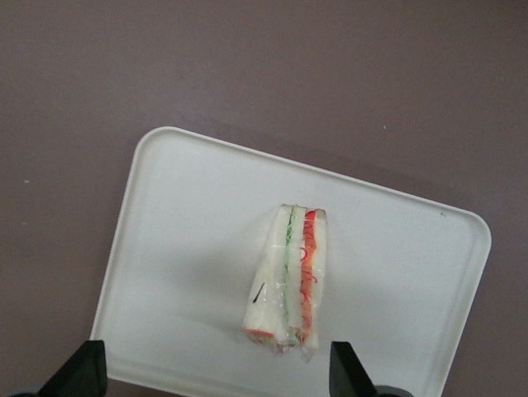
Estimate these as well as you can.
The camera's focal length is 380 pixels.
**Question:** How far must I push the gripper forward so the fingertips line up with the tray at x=407, y=255, in centimeters? Answer in a sentence.
**Answer:** Along the gripper's pointing direction, the tray at x=407, y=255 lies ahead of the fingertips by 23.7 centimeters.

**Question:** How far do I shift left or right to line up with the tray at x=407, y=255, in centimeters? Answer in a sentence.
**Answer:** Relative to the jaws, the side-to-side position of the tray at x=407, y=255 is 18.0 centimeters to the right.

